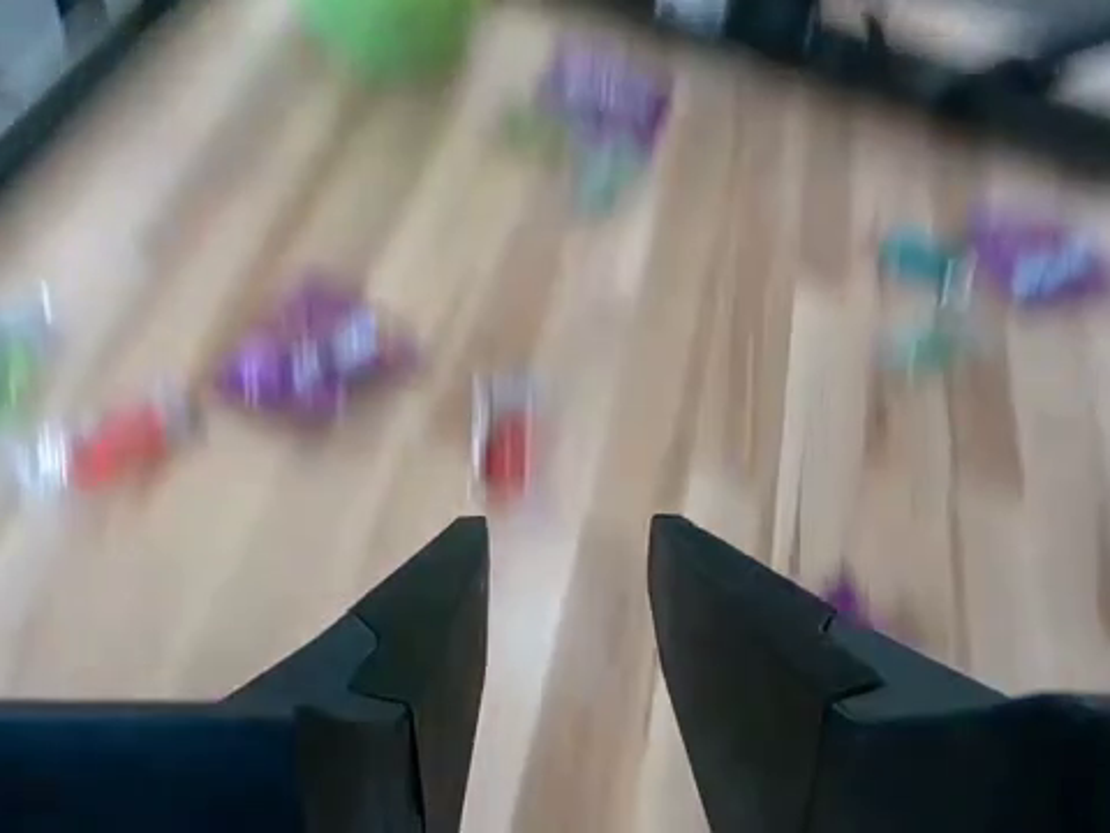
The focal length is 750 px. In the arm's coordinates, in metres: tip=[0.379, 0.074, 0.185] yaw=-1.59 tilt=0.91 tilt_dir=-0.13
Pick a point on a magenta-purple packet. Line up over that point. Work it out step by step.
Magenta-purple packet: at (322, 348)
Where the gripper would land: (465, 753)
Offset right in the picture ≈ -0.074 m
Offset up in the picture ≈ 0.177 m
Picture right, in the arm's axes = (cos(yaw), sin(yaw)) = (cos(-1.59), sin(-1.59)) = (-0.019, -1.000)
Picture up, in the arm's axes = (-sin(yaw), cos(yaw)) = (1.000, -0.019)
Move = offset right · picture right + offset up · picture up = -0.074 · (-0.019, -1.000) + 0.177 · (1.000, -0.019) = (0.178, 0.071) m
Target = tip + move = (0.379, 0.074) + (0.178, 0.071) = (0.557, 0.145) m
Distance to move = √(0.178² + 0.071²) = 0.192 m
Lined up to begin with (within 0.02 m)? 0.192 ≥ 0.02, so no
